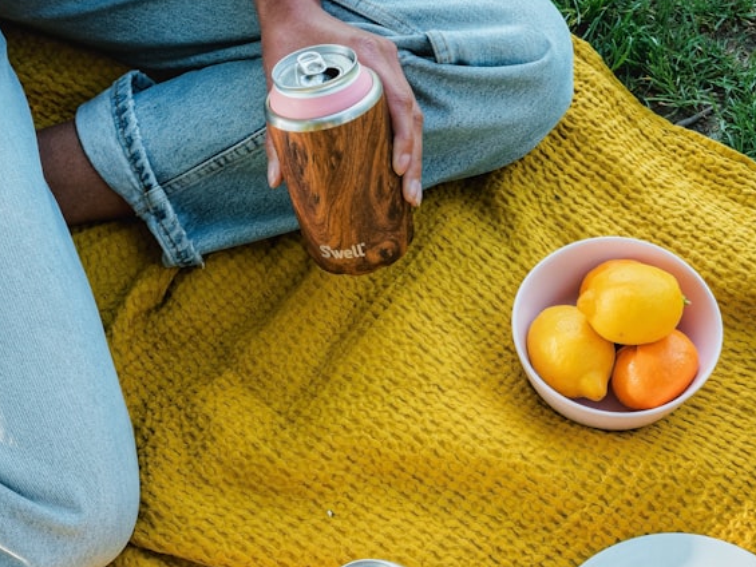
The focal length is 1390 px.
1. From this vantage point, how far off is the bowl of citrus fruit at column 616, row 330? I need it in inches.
Looks like 33 in.
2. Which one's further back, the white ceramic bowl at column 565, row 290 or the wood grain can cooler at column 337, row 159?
That's the white ceramic bowl.
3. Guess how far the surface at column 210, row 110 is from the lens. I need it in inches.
Its depth is about 35 in.
